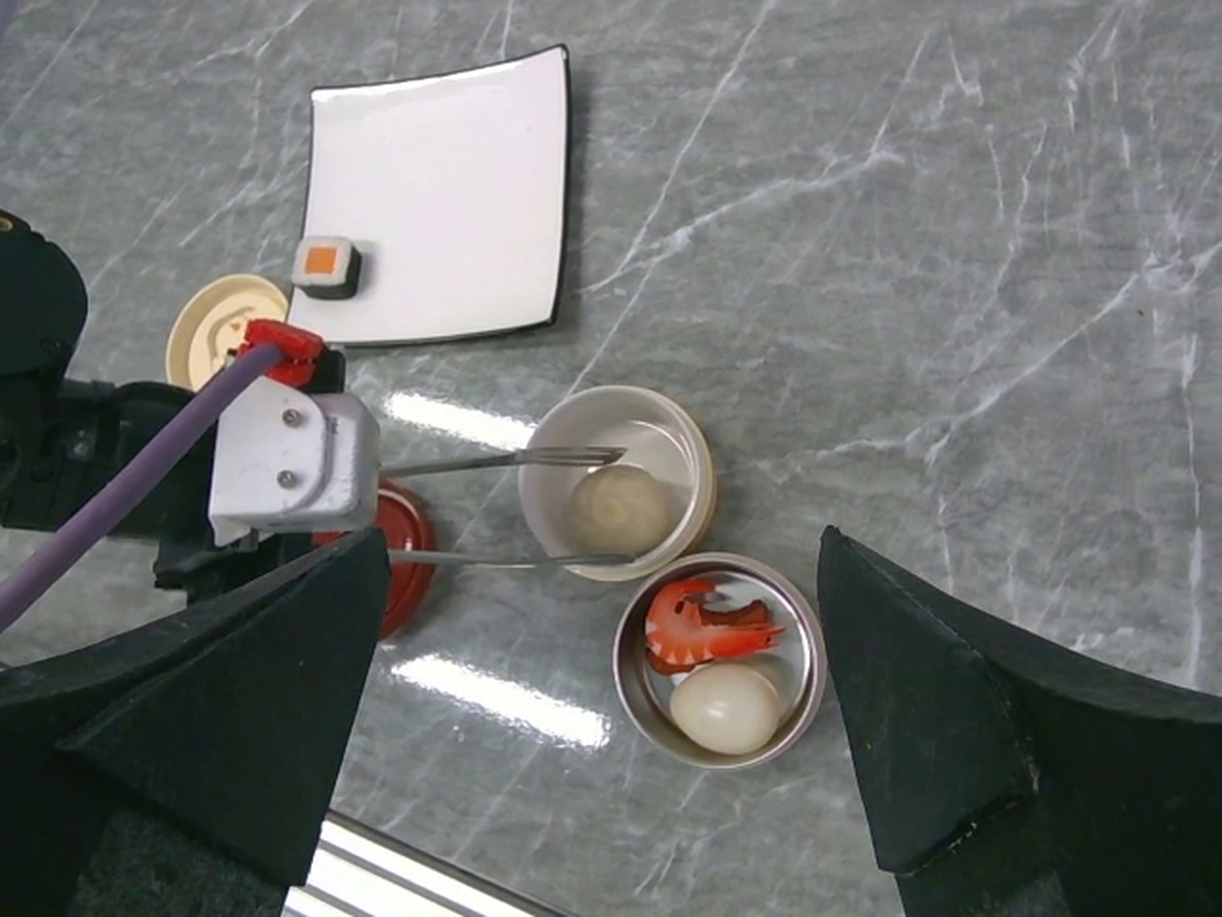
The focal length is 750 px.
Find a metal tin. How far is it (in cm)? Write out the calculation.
Position in the image: (795, 667)
Opposite edges: (624, 613), (816, 709)
Size in pixels = sqrt((816 - 624)^2 + (709 - 613)^2) = 215 px
Physical size ≈ 11.6 cm
Depth = focal length * physical size / size in pixels = 750 * 11.6 / 215 = 40.5 cm
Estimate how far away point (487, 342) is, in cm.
53.4
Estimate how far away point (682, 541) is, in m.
0.424
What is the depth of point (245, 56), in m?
0.649
